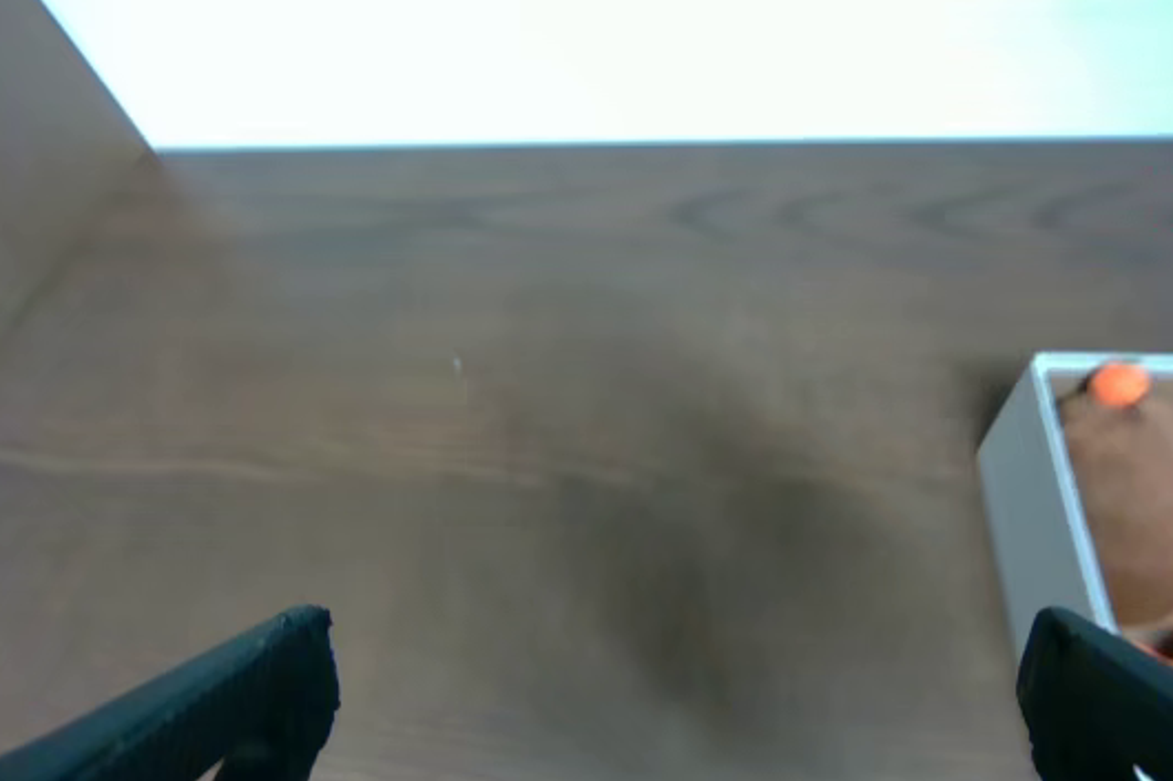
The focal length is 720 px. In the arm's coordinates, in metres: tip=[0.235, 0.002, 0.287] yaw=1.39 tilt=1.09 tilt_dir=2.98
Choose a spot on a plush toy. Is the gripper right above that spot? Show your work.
Plush toy: pixel (1151, 498)
Where the gripper would land: below the picture
Error right in the picture ≈ 0.210 m
Error up in the picture ≈ 0.124 m
Picture right, in the arm's axes = (cos(yaw), sin(yaw)) = (cos(1.39), sin(1.39)) = (0.180, 0.984)
Picture up, in the arm's axes = (-sin(yaw), cos(yaw)) = (-0.984, 0.180)
Move = error right × picture right + error up × picture up = 0.210 × (0.180, 0.984) + 0.124 × (-0.984, 0.180) = (-0.084, 0.229) m
New position = tip + move = (0.235, 0.002) + (-0.084, 0.229) = (0.151, 0.231) m
Length of the move = √((-0.084)² + 0.229²) = 0.244 m
Lined up (within 0.02 m)? 0.244 ≥ 0.02, so no
